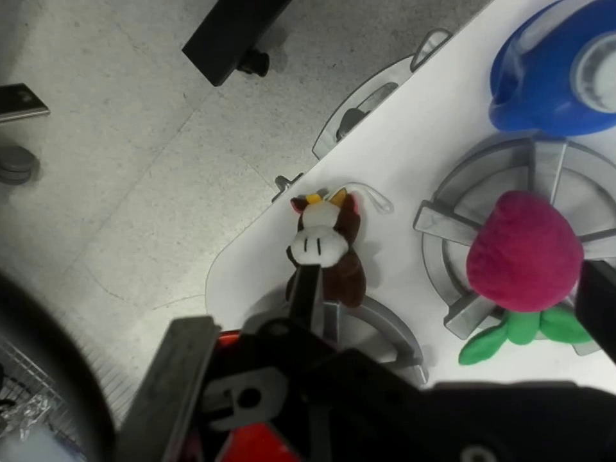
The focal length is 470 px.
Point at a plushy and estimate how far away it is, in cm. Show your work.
Pixel: (320, 246)
Edge pixels: (319, 196), (329, 300)
Size in the image = sqrt((329 - 319)^2 + (300 - 196)^2) = 104 px
Physical size ≈ 6.9 cm
Distance from the camera = focal length * physical size / size in the image = 470 * 6.9 / 104 = 31.2 cm
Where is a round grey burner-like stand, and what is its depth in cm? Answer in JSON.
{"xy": [551, 167], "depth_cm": 25.6}
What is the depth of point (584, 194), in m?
0.277
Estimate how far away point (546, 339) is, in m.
0.315
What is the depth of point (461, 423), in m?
0.075
